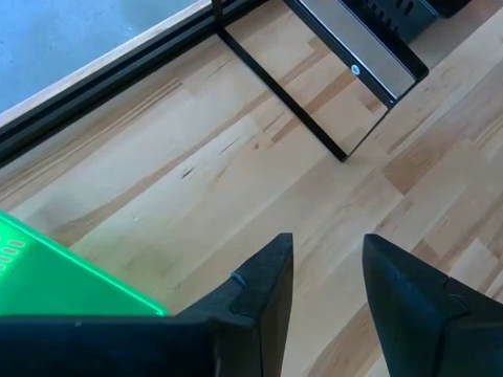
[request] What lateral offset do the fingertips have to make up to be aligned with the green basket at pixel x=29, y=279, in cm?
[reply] 24.1 to the left
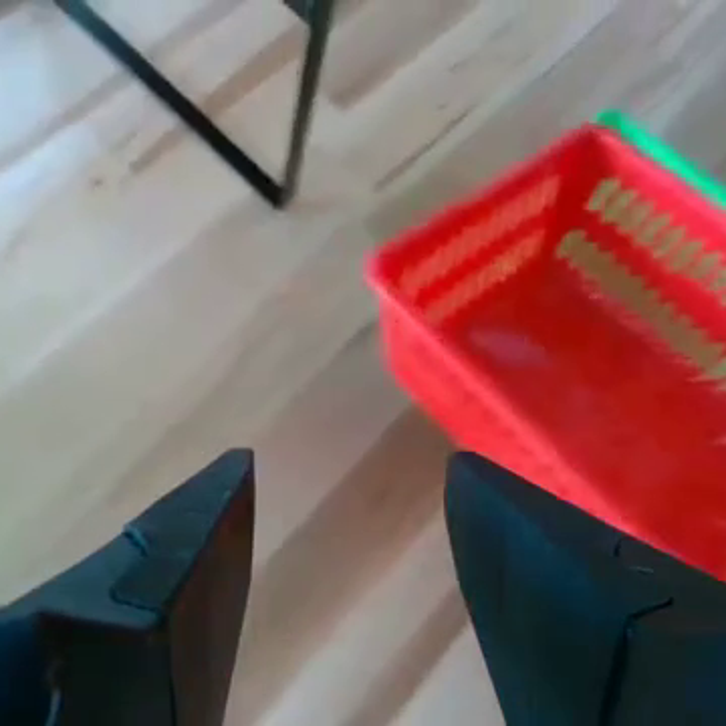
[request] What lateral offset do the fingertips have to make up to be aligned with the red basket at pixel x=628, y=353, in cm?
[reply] 15.7 to the right
